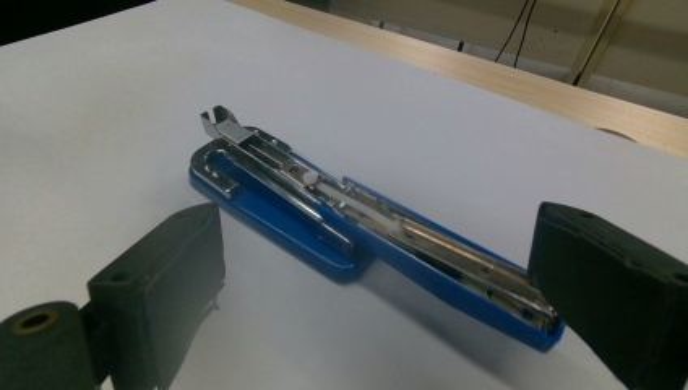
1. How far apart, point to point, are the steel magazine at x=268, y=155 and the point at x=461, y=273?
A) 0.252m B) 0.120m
B
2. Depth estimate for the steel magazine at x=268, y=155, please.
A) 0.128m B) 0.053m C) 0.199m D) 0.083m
C
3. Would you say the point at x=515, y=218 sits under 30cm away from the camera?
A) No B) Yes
B
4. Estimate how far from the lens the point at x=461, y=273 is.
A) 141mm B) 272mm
A
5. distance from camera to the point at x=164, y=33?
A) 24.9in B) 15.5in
B
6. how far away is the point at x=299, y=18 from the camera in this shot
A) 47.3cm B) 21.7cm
A
